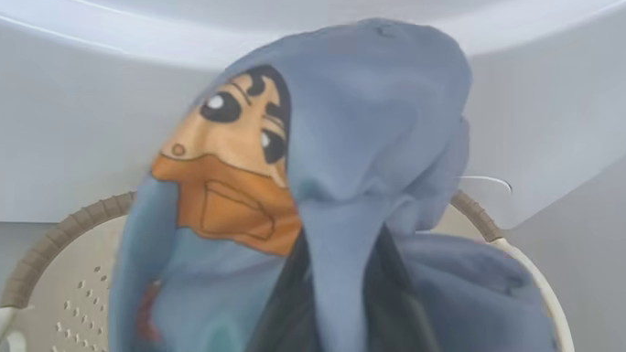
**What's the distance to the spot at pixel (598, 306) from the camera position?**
From the viewpoint of this photo, the spot at pixel (598, 306) is 459 millimetres away.

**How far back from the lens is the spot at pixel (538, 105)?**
In camera coordinates, the spot at pixel (538, 105) has a depth of 242 millimetres.

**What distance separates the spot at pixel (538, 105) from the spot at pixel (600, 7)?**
The distance from the spot at pixel (538, 105) to the spot at pixel (600, 7) is 65 millimetres.

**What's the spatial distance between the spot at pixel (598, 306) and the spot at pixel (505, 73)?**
In the real scene, the spot at pixel (598, 306) and the spot at pixel (505, 73) are separated by 368 millimetres, point to point.

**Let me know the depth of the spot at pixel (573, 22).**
In camera coordinates, the spot at pixel (573, 22) has a depth of 192 millimetres.

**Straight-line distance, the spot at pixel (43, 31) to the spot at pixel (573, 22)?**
Between the spot at pixel (43, 31) and the spot at pixel (573, 22), the distance is 226 millimetres.

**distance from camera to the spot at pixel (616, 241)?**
Relative to the camera, the spot at pixel (616, 241) sits at a depth of 503 millimetres.

